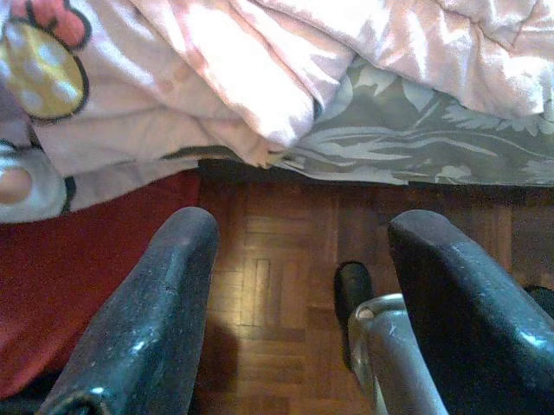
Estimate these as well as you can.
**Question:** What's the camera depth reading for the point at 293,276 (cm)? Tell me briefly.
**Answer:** Somewhere near 68.3 centimeters.

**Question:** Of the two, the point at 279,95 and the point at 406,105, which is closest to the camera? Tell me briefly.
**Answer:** Should be the point at 279,95.

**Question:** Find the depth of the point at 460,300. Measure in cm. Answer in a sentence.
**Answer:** Its depth is about 6.6 centimeters.

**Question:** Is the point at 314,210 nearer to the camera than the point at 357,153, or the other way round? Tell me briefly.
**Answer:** The point at 357,153, by the look of it.

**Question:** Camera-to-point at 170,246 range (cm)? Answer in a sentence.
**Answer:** I'd estimate 7.6 centimeters.

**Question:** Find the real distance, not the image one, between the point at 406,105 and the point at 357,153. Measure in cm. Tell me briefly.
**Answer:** Straight line: 10.8 centimeters.

